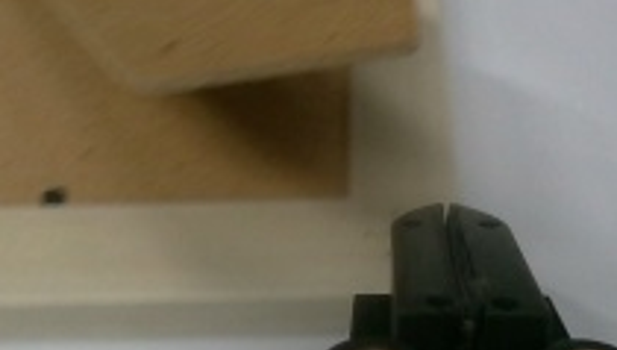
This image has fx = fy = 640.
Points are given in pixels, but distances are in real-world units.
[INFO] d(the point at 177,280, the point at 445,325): 64 millimetres.
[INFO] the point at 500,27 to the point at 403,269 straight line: 125 millimetres.
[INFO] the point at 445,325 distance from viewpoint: 75 millimetres.
